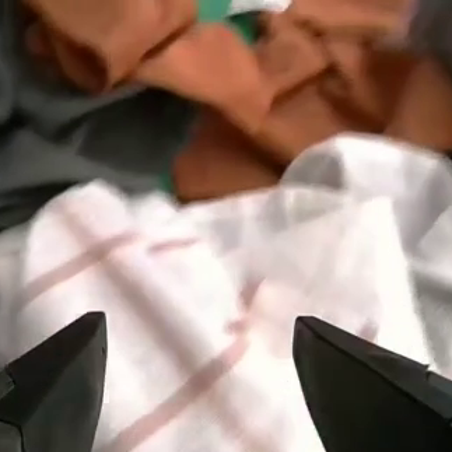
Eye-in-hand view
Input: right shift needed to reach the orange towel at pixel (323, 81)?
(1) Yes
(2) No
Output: 1
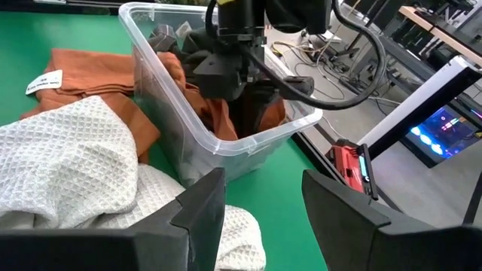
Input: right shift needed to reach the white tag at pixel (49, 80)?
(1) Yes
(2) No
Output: 2
